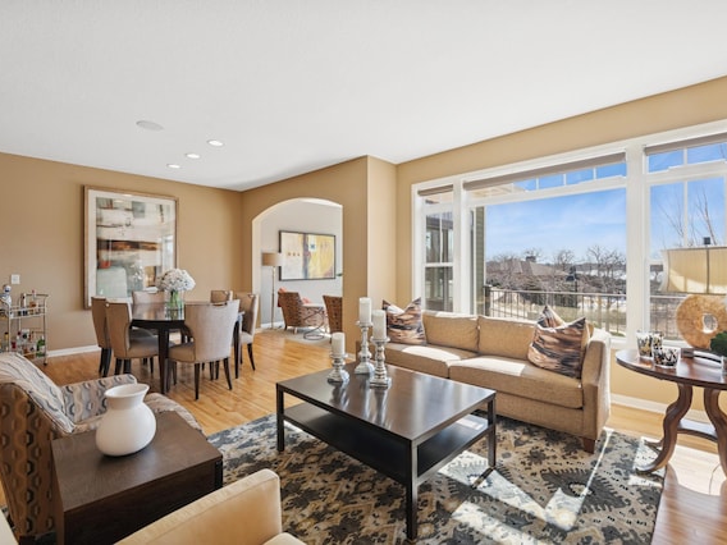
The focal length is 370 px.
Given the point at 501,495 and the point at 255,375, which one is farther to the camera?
the point at 255,375

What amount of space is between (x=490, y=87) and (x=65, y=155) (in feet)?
17.4

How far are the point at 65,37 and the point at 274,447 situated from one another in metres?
3.06

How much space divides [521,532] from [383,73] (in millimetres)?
3045

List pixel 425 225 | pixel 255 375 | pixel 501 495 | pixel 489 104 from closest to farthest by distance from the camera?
1. pixel 501 495
2. pixel 489 104
3. pixel 255 375
4. pixel 425 225

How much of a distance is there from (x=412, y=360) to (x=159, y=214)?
489 centimetres

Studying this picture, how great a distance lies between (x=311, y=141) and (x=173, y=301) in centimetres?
256

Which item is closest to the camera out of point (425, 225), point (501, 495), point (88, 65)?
point (501, 495)

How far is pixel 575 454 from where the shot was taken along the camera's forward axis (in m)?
2.49

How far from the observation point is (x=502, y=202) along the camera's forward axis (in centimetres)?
437

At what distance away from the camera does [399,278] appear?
5.18 meters

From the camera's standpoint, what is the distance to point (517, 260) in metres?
4.36

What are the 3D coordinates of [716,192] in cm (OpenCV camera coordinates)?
(291, -66, 307)

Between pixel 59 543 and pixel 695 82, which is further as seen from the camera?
pixel 695 82

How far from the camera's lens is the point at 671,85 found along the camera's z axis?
3.08m

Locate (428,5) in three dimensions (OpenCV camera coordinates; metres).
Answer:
(0.37, -1.54, 2.13)

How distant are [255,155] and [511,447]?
4340 mm

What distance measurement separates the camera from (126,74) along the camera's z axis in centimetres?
282

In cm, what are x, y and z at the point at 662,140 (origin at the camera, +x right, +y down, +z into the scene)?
(260, -115, 323)

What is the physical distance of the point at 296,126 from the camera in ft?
12.6

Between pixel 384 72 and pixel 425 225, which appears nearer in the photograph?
pixel 384 72

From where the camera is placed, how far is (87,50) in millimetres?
2511

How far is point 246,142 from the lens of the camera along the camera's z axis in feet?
14.3
